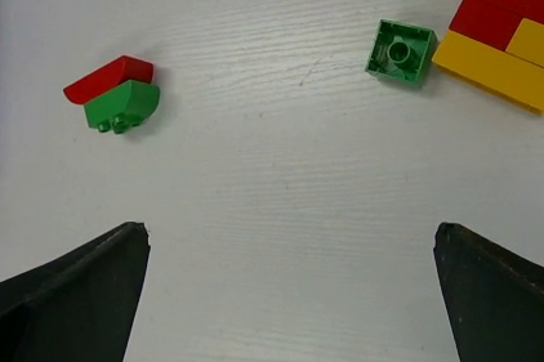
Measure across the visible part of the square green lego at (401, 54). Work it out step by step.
Physical size ≈ 3.1 cm
Edges: (394, 79), (410, 26)
Size in the image = √((410 − 394)² + (79 − 26)²) = 55 px
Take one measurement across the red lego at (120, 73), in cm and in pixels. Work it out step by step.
Physical size ≈ 7.0 cm
Edges: (63, 92), (152, 64)
Size in the image = √((152 − 63)² + (92 − 64)²) = 93 px
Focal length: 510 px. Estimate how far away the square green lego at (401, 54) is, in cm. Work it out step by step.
Distance from the camera = focal length × physical size ÷ size in the image = 510 × 3.1 ÷ 55 = 28.7 cm
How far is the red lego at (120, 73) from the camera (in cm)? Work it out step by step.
Distance from the camera = focal length × physical size ÷ size in the image = 510 × 7.0 ÷ 93 = 38.4 cm
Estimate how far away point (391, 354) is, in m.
0.309
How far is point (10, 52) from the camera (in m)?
0.449
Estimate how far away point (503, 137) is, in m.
0.284
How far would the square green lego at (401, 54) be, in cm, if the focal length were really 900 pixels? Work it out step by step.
Distance from the camera = focal length × physical size ÷ size in the image = 900 × 3.1 ÷ 55 = 50.7 cm
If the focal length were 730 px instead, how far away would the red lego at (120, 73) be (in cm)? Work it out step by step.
Distance from the camera = focal length × physical size ÷ size in the image = 730 × 7.0 ÷ 93 = 54.9 cm
